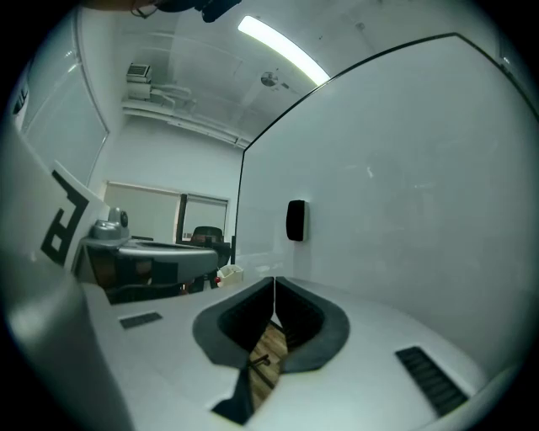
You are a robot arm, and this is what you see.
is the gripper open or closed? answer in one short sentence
the gripper is closed, with its fingertips meeting.

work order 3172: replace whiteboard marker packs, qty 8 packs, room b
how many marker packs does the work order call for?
8 packs

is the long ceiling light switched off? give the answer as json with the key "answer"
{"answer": "no"}

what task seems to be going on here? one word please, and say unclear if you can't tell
unclear

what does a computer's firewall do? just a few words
filters network traffic

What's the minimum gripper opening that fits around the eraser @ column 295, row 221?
0.065 meters

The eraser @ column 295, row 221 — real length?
0.111 meters

